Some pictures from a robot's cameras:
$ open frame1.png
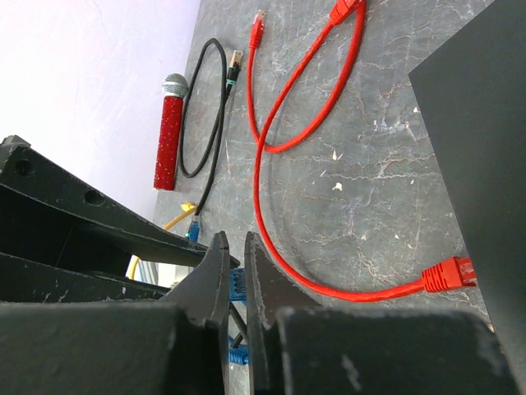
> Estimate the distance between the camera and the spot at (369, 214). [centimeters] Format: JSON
{"answer_cm": 23.4}
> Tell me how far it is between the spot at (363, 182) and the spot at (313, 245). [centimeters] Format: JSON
{"answer_cm": 6.5}
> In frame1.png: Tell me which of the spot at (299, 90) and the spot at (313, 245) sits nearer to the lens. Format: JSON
{"answer": "spot at (313, 245)"}
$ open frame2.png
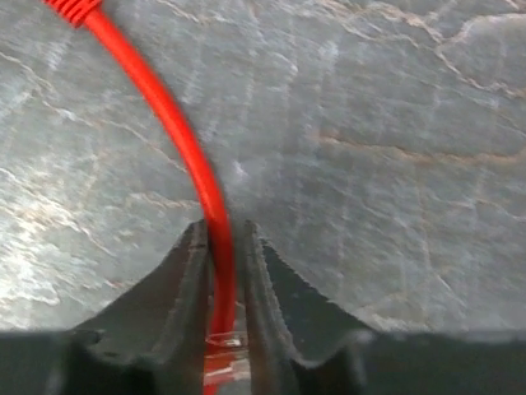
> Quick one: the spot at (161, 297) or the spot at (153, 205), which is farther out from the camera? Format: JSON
{"answer": "spot at (153, 205)"}
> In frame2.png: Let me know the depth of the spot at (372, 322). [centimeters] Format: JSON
{"answer_cm": 16.0}
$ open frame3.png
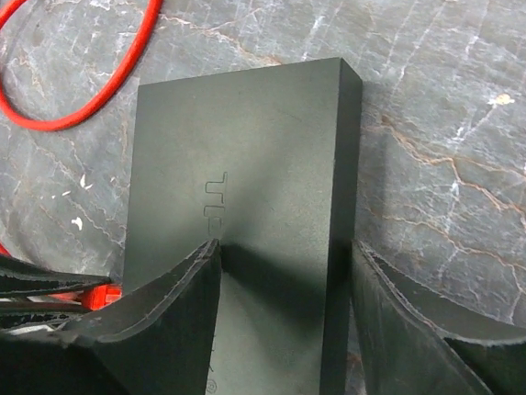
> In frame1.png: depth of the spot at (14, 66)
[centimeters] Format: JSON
{"answer_cm": 68.3}
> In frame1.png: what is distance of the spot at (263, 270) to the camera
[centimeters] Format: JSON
{"answer_cm": 10.0}
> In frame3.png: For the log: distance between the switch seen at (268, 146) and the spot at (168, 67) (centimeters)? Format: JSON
{"answer_cm": 10.0}
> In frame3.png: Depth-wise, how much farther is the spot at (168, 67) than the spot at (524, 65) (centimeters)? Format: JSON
{"answer_cm": 8.7}
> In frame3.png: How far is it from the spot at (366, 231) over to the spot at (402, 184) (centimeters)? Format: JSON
{"answer_cm": 2.2}
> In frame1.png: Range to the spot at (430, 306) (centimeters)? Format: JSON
{"answer_cm": 18.8}
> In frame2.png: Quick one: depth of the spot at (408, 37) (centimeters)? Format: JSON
{"answer_cm": 15.6}
